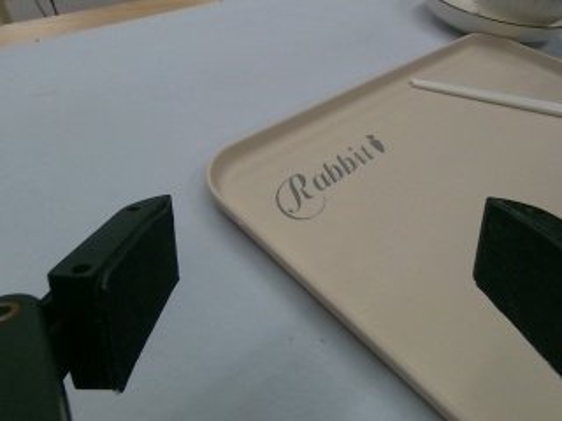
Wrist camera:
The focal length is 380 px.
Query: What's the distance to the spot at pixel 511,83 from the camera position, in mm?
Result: 351 mm.
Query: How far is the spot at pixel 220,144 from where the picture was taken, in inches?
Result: 10.2 in.
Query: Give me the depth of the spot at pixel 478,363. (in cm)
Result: 16.6 cm.
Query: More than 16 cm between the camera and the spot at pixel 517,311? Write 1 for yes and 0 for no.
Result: 0
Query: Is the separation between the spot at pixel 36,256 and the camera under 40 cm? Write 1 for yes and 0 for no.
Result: 1
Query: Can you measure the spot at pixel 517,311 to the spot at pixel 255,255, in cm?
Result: 13.1 cm.
